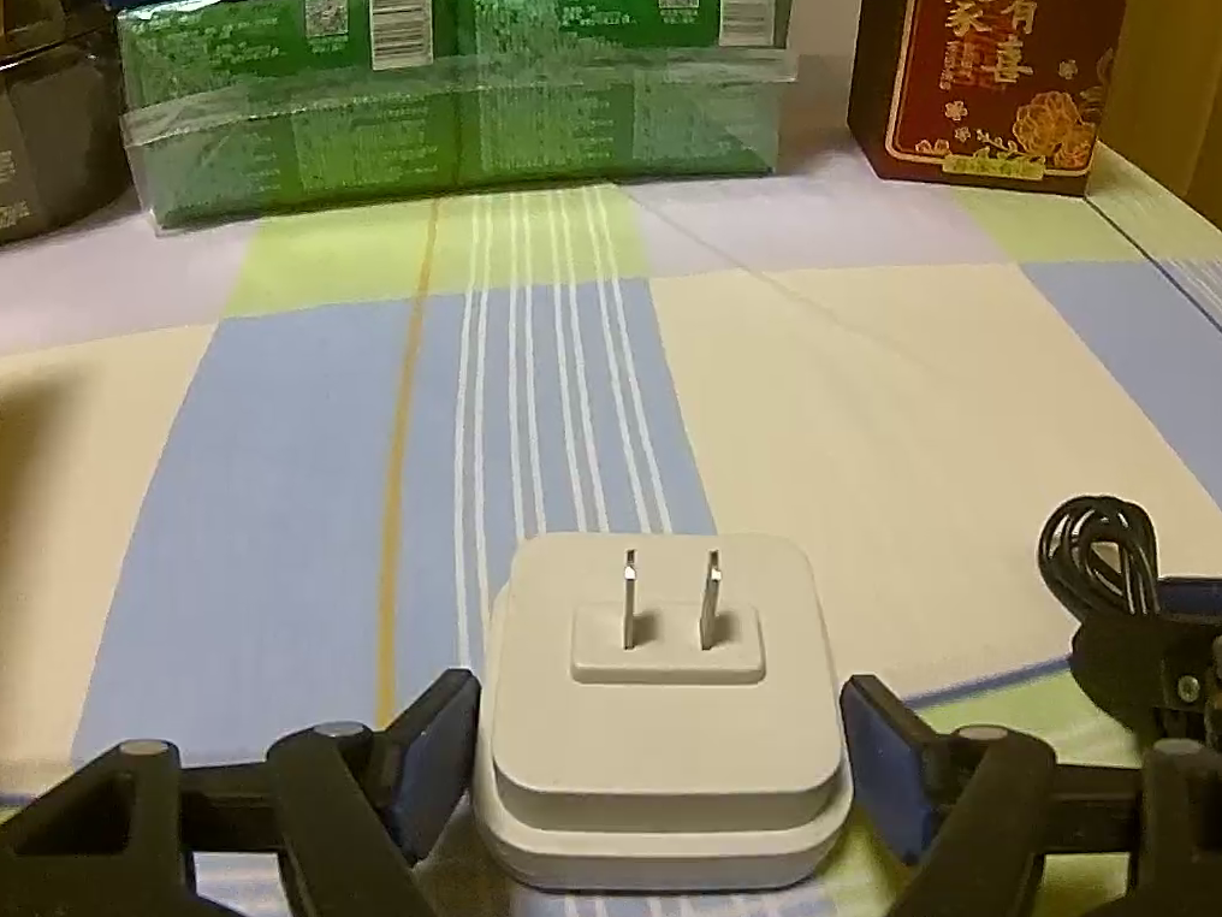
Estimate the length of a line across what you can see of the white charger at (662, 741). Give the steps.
Actual size ≈ 6.0 cm
Edge pixels: (662, 534), (662, 891)
Size in pixels = 891 - 534 = 357 px
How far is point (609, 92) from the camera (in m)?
0.316
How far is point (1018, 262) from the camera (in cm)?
31.9
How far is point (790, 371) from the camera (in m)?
0.254
